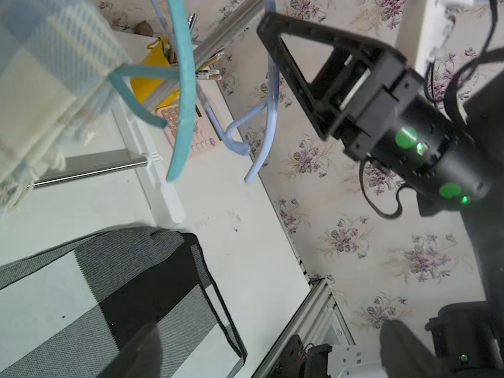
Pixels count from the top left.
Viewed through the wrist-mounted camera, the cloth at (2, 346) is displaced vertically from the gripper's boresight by 236 millimeters down.
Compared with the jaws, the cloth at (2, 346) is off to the left.
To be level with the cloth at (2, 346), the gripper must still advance 153 millimeters.
